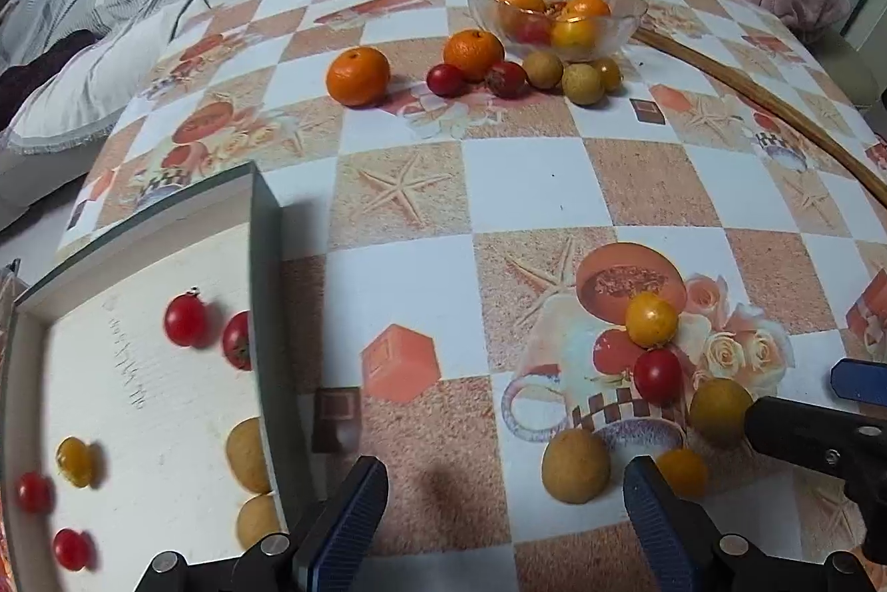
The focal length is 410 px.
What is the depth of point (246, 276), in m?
0.160
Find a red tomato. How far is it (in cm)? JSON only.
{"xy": [236, 333], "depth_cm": 13.0}
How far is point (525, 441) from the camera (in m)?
0.150
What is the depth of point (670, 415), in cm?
15.7
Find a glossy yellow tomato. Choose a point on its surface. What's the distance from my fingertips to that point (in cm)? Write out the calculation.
Where the fingertips would meet: at (504, 461), depth: about 13.1 cm
Glossy yellow tomato: at (651, 318), depth: about 15.1 cm
Forward = object depth - fingertip depth = 15.1 - 13.1 = 2.0 cm
Right of the fingertips: about 5.7 cm
Down from the fingertips: about -4.9 cm
Distance = sqrt(forward^2 + right^2 + down^2) = sqrt(2.0^2 + 5.7^2 + (-4.9)^2) = 7.8 cm
